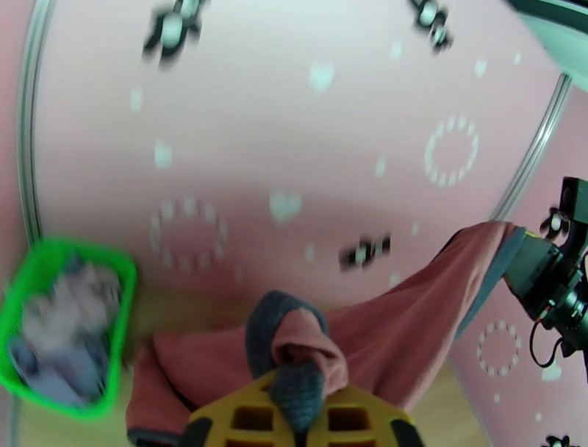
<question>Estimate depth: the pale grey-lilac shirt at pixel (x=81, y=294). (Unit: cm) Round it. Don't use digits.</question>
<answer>Forty-six centimetres</answer>
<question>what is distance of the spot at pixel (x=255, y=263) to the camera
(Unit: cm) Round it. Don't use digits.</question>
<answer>Seventy centimetres</answer>
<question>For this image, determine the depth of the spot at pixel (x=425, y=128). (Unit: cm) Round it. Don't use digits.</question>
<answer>Fifty-nine centimetres</answer>
